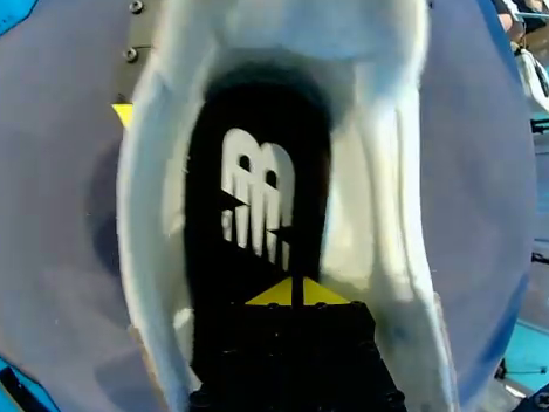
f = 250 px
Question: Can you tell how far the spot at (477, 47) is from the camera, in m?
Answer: That's 0.167 m.

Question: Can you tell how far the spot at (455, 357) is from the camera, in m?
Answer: That's 0.185 m.

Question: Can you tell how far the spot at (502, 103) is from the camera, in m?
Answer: That's 0.176 m.

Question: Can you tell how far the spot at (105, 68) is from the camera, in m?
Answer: That's 0.124 m.

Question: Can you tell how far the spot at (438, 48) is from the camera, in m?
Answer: That's 0.159 m.

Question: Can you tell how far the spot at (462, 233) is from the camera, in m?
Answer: That's 0.171 m.

